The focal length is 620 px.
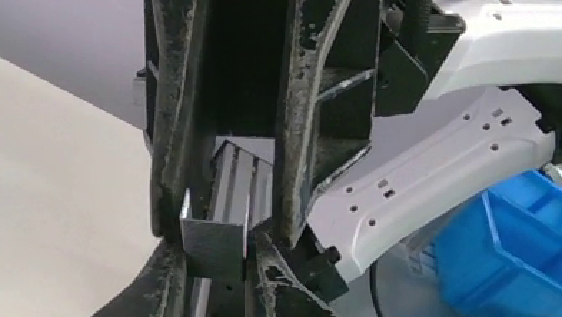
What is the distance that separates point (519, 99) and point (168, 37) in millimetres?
404

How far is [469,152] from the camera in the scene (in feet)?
1.60

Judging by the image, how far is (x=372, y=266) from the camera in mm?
787

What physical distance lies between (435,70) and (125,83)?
530mm

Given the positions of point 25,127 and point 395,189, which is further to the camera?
point 25,127

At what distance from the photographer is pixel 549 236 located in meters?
0.93

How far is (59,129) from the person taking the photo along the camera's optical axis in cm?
66.0

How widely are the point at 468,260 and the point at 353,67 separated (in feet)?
2.26

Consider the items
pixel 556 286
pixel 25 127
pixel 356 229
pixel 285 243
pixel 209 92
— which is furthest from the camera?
pixel 556 286

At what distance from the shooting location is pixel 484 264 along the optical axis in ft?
2.58

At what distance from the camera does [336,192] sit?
507 millimetres

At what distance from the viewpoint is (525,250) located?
3.066 ft

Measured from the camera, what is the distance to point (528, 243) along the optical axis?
3.055 ft

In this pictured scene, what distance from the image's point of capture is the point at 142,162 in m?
0.70

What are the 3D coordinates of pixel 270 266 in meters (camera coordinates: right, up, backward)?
(-0.002, -0.020, -0.117)

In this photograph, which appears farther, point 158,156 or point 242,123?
point 242,123

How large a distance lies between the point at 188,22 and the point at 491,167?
384 millimetres

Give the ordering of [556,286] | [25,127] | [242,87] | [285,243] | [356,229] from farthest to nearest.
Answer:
[556,286] > [25,127] > [356,229] > [242,87] > [285,243]

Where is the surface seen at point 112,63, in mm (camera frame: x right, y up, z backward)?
(-213, 120, -764)

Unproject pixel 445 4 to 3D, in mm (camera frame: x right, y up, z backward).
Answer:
(88, 84, -346)

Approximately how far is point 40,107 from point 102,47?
4.96 inches

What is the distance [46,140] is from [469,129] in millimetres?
420
